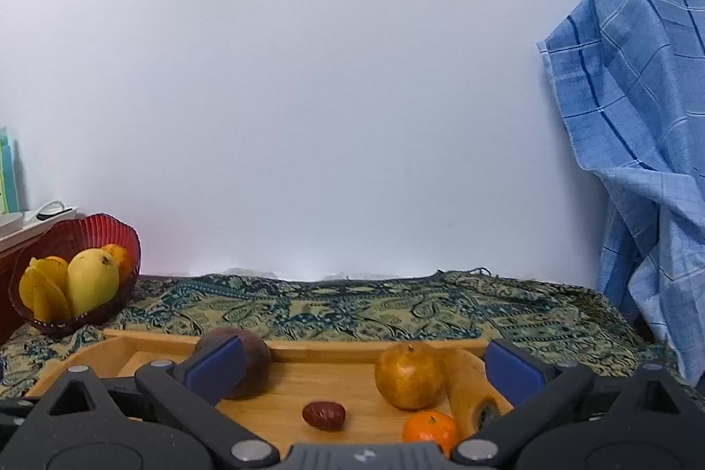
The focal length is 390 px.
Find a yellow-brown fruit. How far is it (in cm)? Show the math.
Pixel: (410, 376)
Edge pixels: (374, 378), (445, 376)
Size in pixels = sqrt((445 - 374)^2 + (378 - 376)^2) = 71 px
True size: about 5.1 cm
Depth = focal length * true size / size in pixels = 390 * 5.1 / 71 = 28.0 cm
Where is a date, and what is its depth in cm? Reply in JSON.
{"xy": [324, 416], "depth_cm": 24.8}
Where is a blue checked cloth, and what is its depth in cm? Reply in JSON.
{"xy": [683, 148], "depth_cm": 38.6}
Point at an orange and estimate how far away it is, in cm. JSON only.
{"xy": [430, 431], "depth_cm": 21.5}
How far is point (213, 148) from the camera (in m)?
0.587
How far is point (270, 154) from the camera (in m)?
0.592
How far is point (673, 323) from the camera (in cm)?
39.5
